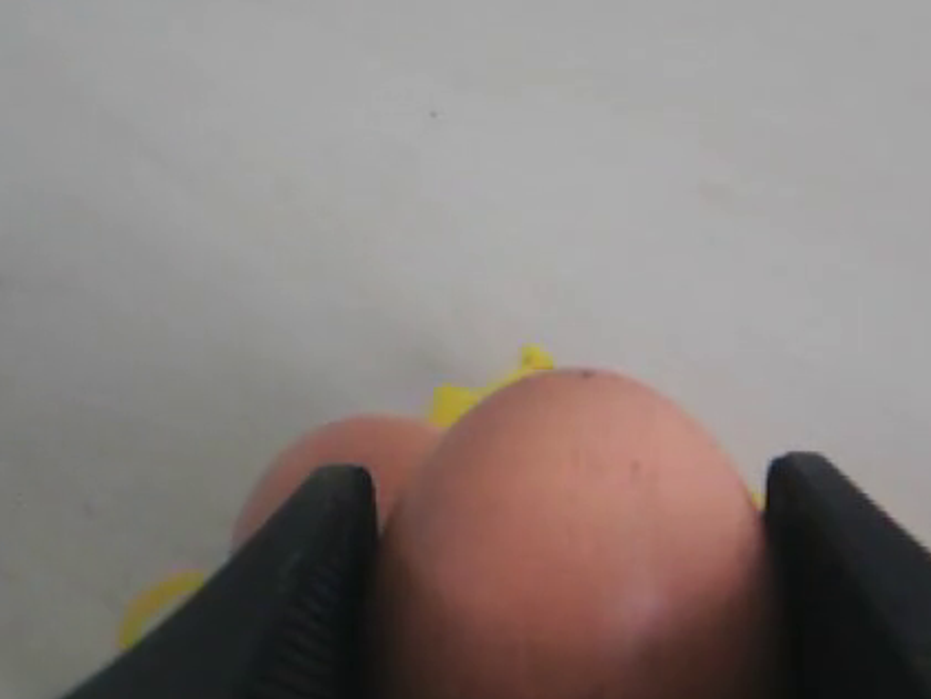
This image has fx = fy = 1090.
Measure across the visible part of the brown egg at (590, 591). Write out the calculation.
Actual span ~ 3.7 cm
Opposite edges: (374, 591), (772, 591)
Apparent span = 772 - 374 = 398 px
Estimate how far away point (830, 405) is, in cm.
22.7
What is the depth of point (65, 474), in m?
0.251
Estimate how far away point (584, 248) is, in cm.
27.0
